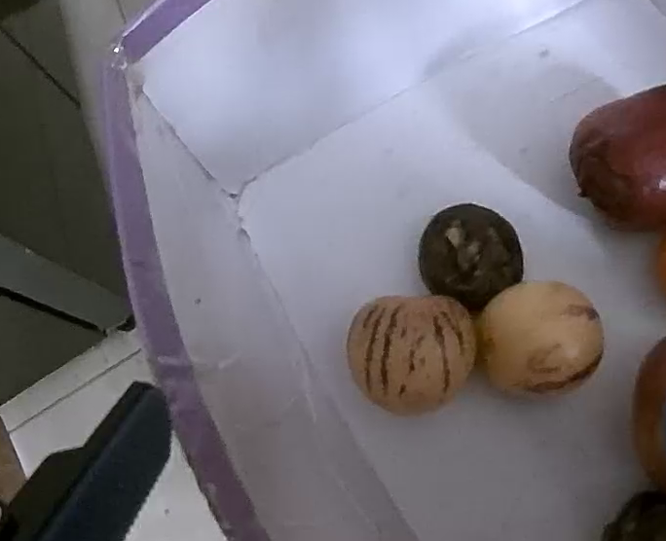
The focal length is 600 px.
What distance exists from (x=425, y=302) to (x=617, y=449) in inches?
3.80

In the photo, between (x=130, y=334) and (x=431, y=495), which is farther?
(x=130, y=334)

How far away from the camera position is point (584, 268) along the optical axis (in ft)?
0.74

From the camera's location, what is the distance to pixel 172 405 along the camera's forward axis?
0.13 m

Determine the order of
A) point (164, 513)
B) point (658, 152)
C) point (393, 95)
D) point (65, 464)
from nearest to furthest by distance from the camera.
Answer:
point (65, 464), point (658, 152), point (393, 95), point (164, 513)

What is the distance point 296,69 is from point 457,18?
0.08m

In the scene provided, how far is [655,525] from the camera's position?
174mm

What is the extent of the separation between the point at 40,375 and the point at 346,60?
696 mm

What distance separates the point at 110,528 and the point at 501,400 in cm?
16.7

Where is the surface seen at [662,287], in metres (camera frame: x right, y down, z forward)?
(0.132, 0.009, 0.216)

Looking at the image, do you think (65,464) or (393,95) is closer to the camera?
(65,464)

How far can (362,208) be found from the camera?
25.3 cm

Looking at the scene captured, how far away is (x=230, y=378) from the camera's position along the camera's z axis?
0.527 feet

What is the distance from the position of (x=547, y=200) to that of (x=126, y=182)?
0.17m

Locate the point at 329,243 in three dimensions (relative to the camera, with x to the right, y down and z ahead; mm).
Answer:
(-1, -11, 252)

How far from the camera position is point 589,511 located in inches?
7.88

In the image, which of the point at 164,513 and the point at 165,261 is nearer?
the point at 165,261

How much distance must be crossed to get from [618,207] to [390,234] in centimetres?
9.3

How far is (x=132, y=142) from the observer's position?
0.536ft

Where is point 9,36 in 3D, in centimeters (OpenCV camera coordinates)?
(-46.6, -31.0, 70.6)

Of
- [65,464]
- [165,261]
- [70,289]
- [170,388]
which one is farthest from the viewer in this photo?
[70,289]

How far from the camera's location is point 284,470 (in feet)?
0.51

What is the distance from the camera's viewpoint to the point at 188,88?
19.9 centimetres
